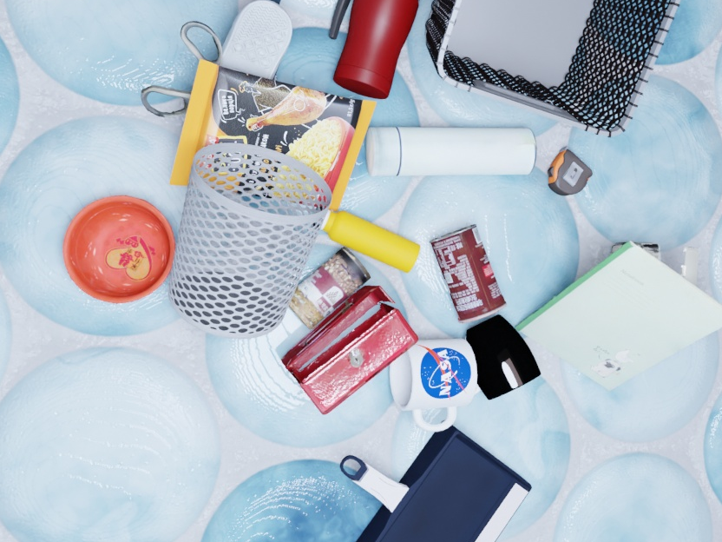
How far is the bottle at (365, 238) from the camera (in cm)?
106.6
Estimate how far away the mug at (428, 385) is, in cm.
106.0
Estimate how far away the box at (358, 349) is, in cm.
102.0
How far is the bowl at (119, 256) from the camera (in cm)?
97.3
